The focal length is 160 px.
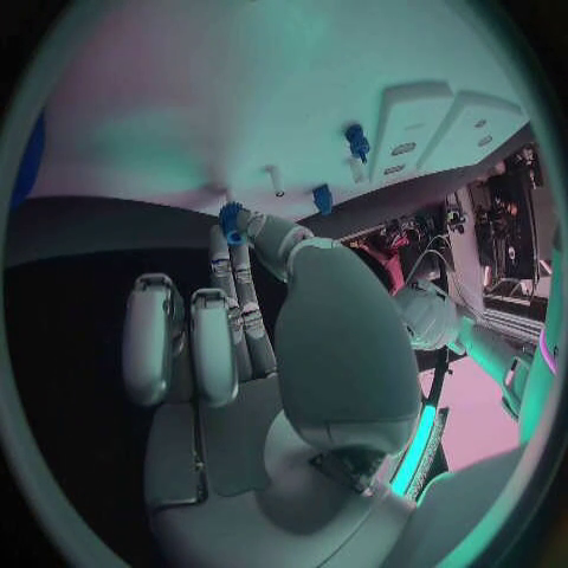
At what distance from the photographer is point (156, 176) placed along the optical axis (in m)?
0.075

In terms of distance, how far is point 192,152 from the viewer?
7.2 centimetres

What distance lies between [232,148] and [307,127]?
1.86 inches

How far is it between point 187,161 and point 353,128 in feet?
0.361

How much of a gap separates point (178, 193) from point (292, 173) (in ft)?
0.312

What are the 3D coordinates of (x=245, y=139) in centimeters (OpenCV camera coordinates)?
(-1.9, -6.8, 7.9)

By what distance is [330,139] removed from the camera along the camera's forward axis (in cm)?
9.3

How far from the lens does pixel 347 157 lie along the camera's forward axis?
118 millimetres

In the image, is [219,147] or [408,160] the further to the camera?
[408,160]

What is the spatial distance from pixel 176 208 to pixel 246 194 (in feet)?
0.220

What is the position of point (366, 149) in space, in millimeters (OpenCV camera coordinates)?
(62, -76, 88)

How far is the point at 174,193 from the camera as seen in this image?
0.323 ft

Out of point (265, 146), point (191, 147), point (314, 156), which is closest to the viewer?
point (191, 147)

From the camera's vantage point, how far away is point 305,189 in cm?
16.4

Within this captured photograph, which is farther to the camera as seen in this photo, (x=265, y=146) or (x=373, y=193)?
(x=373, y=193)

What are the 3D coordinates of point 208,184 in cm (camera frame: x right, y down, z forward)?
(-5.3, -6.1, 10.6)

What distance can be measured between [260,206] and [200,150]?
0.103 m

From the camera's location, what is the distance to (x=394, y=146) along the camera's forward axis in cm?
9.3

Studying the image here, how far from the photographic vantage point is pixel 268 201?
0.169 meters

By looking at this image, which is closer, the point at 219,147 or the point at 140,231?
the point at 219,147

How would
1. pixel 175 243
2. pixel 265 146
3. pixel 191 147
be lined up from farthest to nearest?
pixel 175 243 → pixel 265 146 → pixel 191 147

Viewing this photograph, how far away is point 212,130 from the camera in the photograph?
0.065 metres

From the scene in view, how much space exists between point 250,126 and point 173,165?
0.049 m
